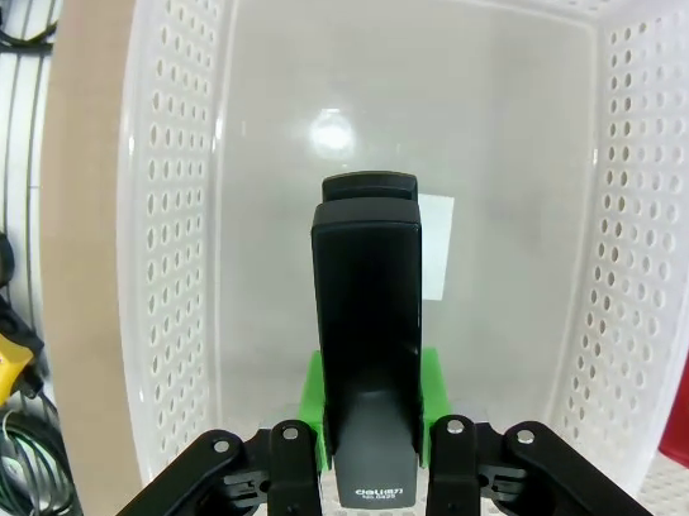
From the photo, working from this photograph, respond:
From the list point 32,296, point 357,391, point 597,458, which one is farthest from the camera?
point 32,296

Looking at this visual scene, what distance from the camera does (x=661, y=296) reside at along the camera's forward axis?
159mm

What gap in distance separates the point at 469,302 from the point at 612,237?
0.078 metres

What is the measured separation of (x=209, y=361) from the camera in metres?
0.224

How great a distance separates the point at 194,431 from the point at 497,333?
159 millimetres

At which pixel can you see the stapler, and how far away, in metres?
(369, 343), 0.113 metres

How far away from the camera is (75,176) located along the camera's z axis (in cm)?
21.0

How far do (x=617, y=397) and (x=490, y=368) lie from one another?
68 mm

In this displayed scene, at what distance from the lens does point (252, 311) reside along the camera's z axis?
8.73 inches

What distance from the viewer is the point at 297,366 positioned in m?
0.226

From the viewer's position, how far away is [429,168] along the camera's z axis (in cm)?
20.8

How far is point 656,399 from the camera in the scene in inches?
6.19

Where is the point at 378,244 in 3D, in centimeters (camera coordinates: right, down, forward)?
(0.8, -0.3, 10.5)

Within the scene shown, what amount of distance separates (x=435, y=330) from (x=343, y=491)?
0.352ft

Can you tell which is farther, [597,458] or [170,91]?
[597,458]

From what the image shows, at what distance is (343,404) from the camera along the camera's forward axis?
4.72 inches

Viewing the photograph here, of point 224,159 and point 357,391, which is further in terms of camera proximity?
point 224,159

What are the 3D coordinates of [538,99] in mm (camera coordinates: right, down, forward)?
(94, -78, 201)
